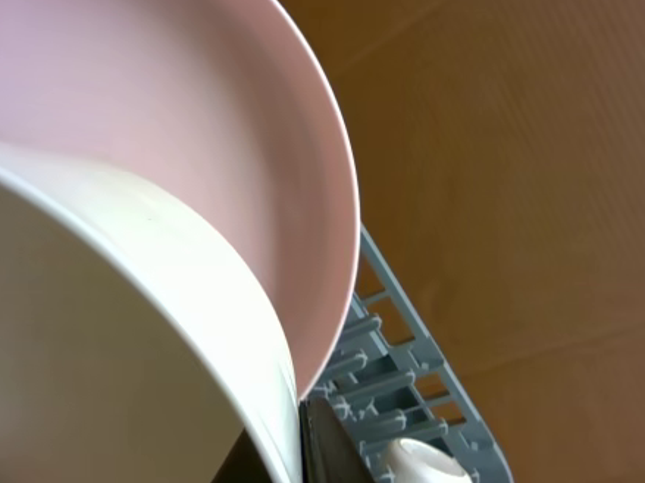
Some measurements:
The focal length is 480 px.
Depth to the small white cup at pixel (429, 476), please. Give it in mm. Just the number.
281
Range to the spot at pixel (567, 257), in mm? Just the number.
478
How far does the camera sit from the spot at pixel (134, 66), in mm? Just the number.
164
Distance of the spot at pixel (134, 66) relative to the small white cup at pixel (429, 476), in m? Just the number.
0.265
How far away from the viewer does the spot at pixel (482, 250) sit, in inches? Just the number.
19.7
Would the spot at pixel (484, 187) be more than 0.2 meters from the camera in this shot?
Yes
